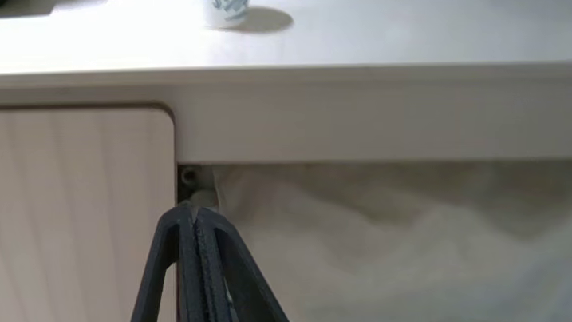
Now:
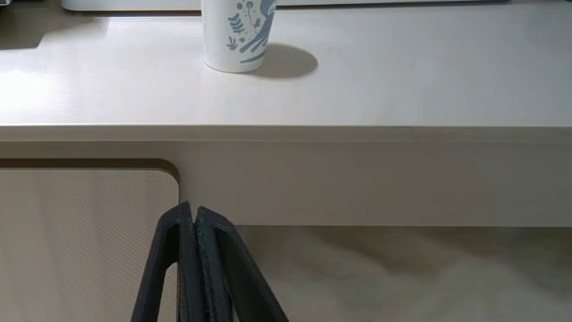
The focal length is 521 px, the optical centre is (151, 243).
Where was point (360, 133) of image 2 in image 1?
[326, 73]
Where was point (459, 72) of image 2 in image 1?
[415, 24]
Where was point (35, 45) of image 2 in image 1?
[48, 13]
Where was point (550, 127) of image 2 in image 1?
[485, 63]
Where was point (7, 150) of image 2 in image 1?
[27, 95]
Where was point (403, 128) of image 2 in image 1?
[361, 67]
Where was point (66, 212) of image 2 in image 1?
[78, 151]
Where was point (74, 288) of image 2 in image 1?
[85, 223]
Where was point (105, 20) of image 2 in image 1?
out of view
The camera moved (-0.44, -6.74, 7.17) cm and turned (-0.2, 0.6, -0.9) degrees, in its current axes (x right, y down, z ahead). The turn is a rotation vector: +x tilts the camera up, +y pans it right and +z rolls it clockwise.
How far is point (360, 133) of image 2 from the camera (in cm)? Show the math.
In image 1: (326, 73)
Lens distortion: small
Without the rotation = (326, 73) rotated by (0.2, -0.6, 0.9) degrees = (323, 74)
Parallax in y = 74 - 133 = -59 px
Pixels from centre = 74 - 243 = -169 px
Depth = (focal length * move down - pixels from centre * move ahead) / parallax = (521 * (-6.74) - (-169) * 7.17) / (-59) = (-3511.54 - (-1211.73)) / (-59) = -2299.81 / (-59) = 39.0 cm
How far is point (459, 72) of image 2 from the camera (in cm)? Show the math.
In image 1: (415, 24)
Lens distortion: small
Without the rotation = (415, 24) rotated by (0.2, -0.6, 0.9) degrees = (412, 27)
Parallax in x = 412 - 459 = -47 px
Pixels from centre = 412 - 151 = 261 px
Depth = (focal length * move right - pixels from centre * move ahead) / parallax = (521 * (-0.44) - 261 * 7.17) / (-47) = (-229.24 - 1871.37) / (-47) = -2100.61 / (-47) = 44.7 cm
